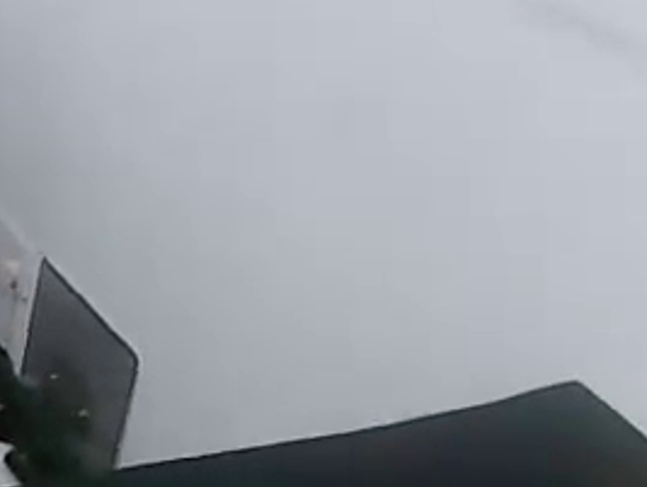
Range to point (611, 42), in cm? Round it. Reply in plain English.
The depth at point (611, 42) is 72 centimetres.
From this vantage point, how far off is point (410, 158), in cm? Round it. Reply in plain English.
The camera is separated from point (410, 158) by 87 centimetres.
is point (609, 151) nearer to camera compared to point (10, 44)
Yes.
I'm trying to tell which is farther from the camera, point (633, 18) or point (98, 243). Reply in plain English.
Out of point (633, 18) and point (98, 243), the one further from the camera is point (98, 243).
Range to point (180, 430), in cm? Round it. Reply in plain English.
Measured from the camera, point (180, 430) is 115 centimetres away.
